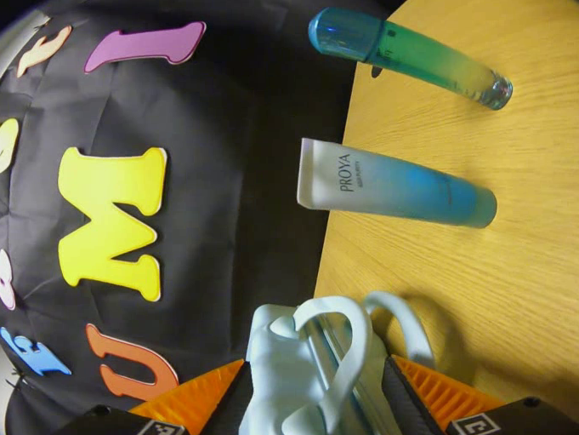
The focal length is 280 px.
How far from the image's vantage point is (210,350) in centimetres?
53.9

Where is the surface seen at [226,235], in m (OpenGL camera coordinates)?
(-0.121, -0.037, -0.509)

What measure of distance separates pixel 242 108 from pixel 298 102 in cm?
10.7

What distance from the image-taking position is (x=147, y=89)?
18.22 inches

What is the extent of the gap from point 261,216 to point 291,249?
3.67 inches

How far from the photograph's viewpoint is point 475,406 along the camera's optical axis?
60 mm

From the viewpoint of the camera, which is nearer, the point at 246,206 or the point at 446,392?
the point at 446,392

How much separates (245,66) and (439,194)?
0.515 meters

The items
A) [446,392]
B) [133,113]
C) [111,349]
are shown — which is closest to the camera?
[446,392]

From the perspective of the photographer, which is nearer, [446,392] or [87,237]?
[446,392]

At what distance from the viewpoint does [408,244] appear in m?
0.244

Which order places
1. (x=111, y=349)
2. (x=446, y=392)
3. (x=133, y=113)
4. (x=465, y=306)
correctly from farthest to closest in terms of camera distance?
1. (x=111, y=349)
2. (x=133, y=113)
3. (x=465, y=306)
4. (x=446, y=392)

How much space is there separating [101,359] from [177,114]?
74.5cm

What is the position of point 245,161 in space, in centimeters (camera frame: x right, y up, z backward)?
(-8.4, 12.0, -49.7)

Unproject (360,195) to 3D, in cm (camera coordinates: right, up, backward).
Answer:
(3.2, 1.2, -12.1)

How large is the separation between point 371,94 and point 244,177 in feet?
0.920

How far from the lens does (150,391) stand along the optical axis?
55.2cm

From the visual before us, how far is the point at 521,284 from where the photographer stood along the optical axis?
108 millimetres

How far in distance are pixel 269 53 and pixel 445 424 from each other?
643 millimetres

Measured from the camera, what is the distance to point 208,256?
1.681 feet

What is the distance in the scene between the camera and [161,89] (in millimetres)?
467

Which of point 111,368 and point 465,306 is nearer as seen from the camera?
point 465,306

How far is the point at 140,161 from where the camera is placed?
484 millimetres
